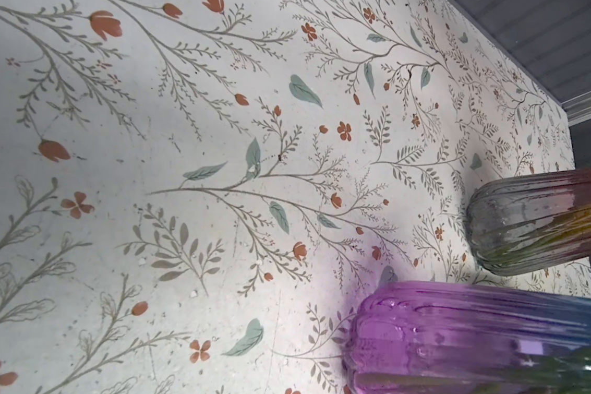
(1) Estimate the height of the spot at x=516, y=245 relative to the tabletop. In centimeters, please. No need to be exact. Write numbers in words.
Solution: Five centimetres.
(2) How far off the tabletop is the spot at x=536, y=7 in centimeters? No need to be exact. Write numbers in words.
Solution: Five centimetres.
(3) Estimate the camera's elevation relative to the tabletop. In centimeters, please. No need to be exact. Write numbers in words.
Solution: Twenty-one centimetres.
